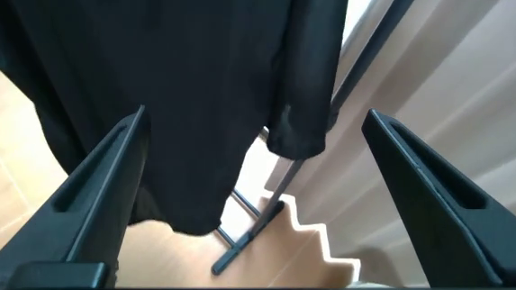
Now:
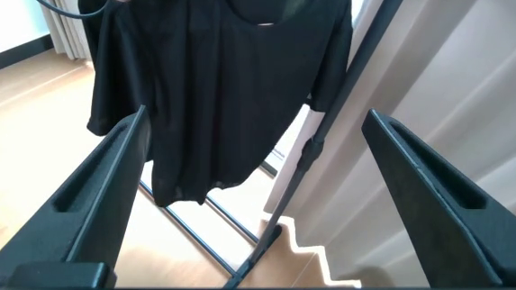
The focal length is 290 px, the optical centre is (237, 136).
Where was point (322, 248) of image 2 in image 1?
[324, 226]
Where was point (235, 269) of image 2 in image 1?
[234, 240]
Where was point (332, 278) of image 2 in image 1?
[332, 256]
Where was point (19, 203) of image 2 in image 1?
[24, 161]
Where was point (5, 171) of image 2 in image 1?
[11, 129]
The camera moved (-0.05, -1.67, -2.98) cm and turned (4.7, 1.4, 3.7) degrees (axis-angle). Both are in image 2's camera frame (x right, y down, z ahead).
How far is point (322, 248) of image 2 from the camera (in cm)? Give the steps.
In image 1: (324, 226)
Lens distortion: small
Corrected for the turn = (324, 226) rotated by (-4.7, -1.4, -3.7) degrees = (325, 246)
Disparity in x = 325 - 322 = 3 px, too small to triangulate
Estimated depth: about 122.5 cm
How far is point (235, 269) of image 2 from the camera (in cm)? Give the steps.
In image 1: (234, 240)
Lens distortion: small
Corrected for the turn = (234, 240) rotated by (-4.7, -1.4, -3.7) degrees = (234, 268)
Disparity in x = 234 - 235 = -1 px, too small to triangulate
Estimated depth: about 115.8 cm
